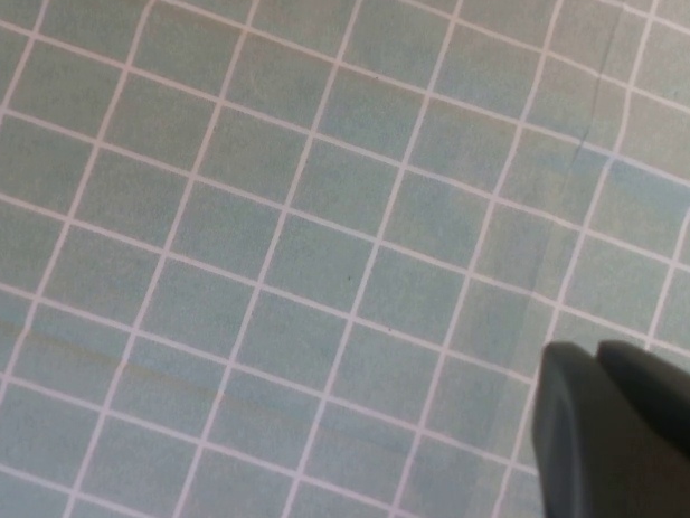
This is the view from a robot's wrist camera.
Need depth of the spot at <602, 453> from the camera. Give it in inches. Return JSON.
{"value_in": 3.2}

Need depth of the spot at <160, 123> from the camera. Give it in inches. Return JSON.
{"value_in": 14.0}

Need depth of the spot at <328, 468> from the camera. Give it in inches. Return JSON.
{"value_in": 13.2}

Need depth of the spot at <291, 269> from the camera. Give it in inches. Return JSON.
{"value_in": 13.7}

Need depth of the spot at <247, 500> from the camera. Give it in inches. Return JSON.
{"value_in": 13.0}

